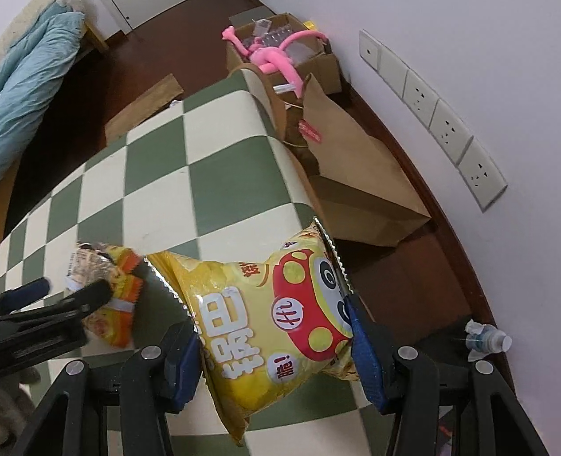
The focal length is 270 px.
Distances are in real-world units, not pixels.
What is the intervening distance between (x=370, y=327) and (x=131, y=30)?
8.809ft

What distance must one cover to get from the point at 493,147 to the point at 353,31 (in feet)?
1.404

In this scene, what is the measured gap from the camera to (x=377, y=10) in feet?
1.242

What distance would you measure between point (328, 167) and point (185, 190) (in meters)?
0.242

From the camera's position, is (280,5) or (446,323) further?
(280,5)

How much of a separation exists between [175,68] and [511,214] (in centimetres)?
141.5

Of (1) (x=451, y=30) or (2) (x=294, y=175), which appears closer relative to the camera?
(2) (x=294, y=175)

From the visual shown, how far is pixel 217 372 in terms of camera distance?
0.291ft

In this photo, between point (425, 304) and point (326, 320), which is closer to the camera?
point (326, 320)

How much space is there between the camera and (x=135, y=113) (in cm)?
68.0

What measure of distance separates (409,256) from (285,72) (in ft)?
1.746

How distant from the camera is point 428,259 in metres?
0.575

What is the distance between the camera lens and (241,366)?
3.49 inches

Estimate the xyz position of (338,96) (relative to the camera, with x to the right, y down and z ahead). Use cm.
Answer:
(17.6, -39.8, 74.8)

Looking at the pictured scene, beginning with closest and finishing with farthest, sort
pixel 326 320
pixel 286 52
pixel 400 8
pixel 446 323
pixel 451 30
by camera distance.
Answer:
pixel 326 320 → pixel 451 30 → pixel 400 8 → pixel 446 323 → pixel 286 52

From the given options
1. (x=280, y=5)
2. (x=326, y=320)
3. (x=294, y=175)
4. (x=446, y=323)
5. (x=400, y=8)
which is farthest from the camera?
(x=280, y=5)

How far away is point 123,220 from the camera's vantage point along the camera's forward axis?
240mm

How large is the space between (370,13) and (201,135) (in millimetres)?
456

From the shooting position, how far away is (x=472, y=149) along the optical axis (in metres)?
0.343

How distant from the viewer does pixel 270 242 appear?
198mm

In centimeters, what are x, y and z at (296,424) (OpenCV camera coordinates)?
(1.1, 13.2, 14.8)

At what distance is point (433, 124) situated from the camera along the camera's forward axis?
0.420 meters

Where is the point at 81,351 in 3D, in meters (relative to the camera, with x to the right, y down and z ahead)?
(-0.200, 0.125, 0.200)
